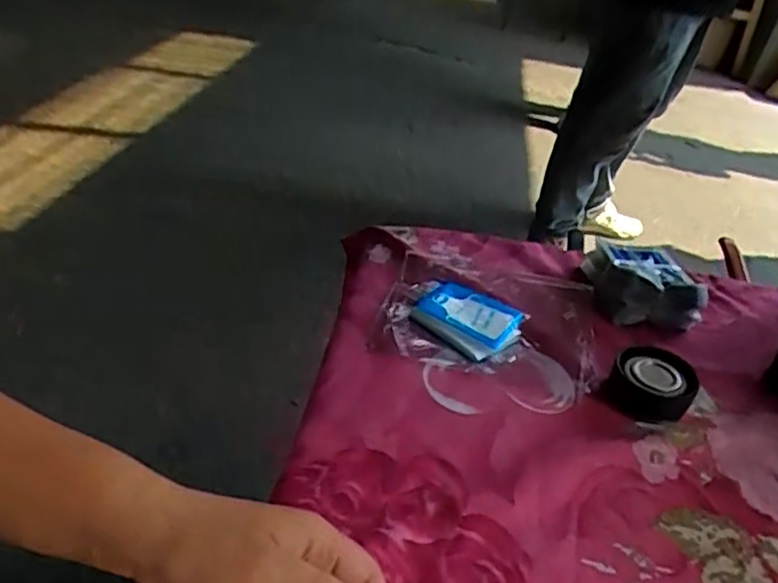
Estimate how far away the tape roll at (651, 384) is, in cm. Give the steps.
Edge pixels: (602, 387), (699, 387)
Actual size ≈ 8.2 cm
Apparent size = 699 − 602 = 97 px
Focal length ≈ 640 px
Distance from the camera = focal length × actual size / apparent size = 640 × 8.2 / 97 = 54.1 cm
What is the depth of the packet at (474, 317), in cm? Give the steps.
Edge pixels: (420, 296), (515, 342)
Actual size ≈ 10.1 cm
Apparent size = √((515 − 420)² + (342 − 296)²) = 106 px
Distance from the camera = focal length × actual size / apparent size = 640 × 10.1 / 106 = 61.0 cm
